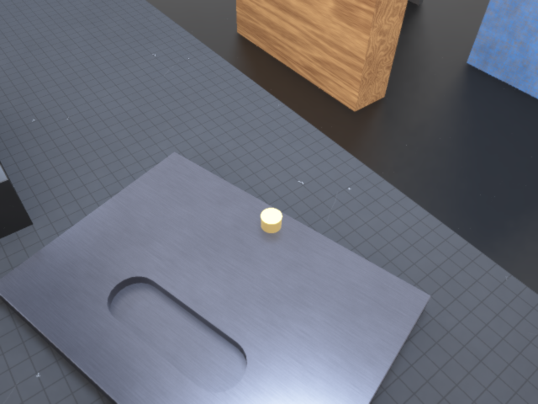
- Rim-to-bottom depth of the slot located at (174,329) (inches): 0.3
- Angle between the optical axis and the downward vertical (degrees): 43
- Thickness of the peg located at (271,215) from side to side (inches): 0.5
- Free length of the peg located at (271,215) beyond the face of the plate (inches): 0.4
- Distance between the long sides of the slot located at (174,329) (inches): 1.2
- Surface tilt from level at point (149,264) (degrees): 0
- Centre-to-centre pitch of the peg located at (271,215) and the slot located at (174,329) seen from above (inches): 3.6
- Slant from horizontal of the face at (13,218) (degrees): 90
